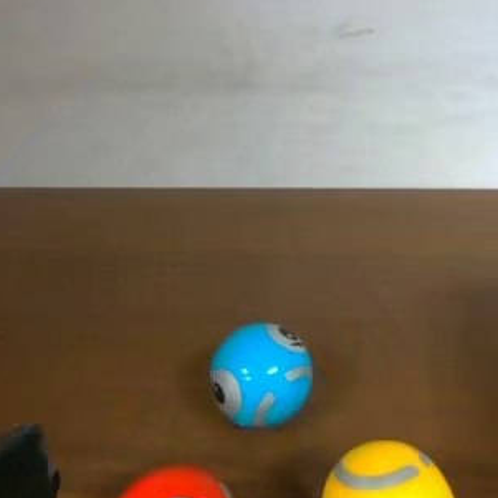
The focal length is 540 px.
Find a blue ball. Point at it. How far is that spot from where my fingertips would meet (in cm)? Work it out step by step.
Where the fingertips would meet: pixel (308, 449), depth ≈ 9.5 cm
Blue ball: pixel (263, 363), depth ≈ 29.4 cm
Forward = object depth − fingertip depth = 29.4 − 9.5 = 19.9 cm
Right of the fingertips ≈ -2.6 cm
Down from the fingertips ≈ 2.3 cm
Straight-line distance = √(forward² + right² + down²) = √(19.9² + (-2.6)² + 2.3²) = 20.2 cm
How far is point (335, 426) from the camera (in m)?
0.32
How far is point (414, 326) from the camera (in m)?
0.40
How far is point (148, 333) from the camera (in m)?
0.41
